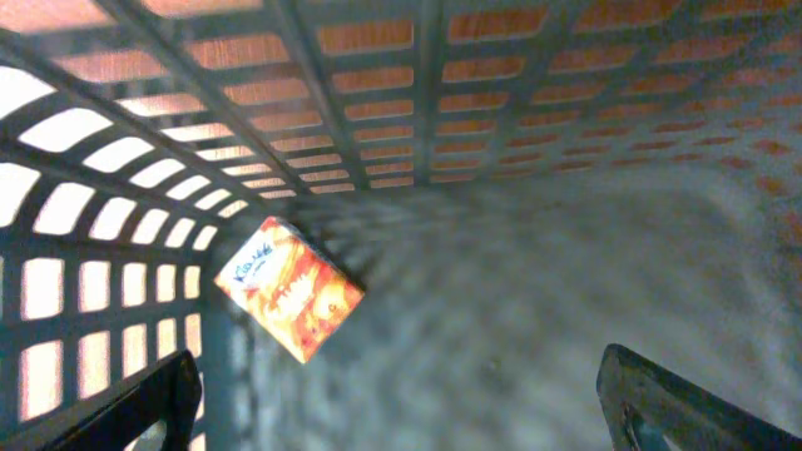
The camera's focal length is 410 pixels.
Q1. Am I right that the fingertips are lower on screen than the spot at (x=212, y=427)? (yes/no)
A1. no

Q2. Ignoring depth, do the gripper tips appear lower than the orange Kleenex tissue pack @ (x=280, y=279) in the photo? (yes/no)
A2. yes

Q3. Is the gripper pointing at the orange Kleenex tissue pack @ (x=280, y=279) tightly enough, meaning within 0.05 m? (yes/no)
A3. no

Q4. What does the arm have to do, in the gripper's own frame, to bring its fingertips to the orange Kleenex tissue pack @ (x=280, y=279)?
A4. left 0.070 m, down 0.060 m, forward 0.129 m

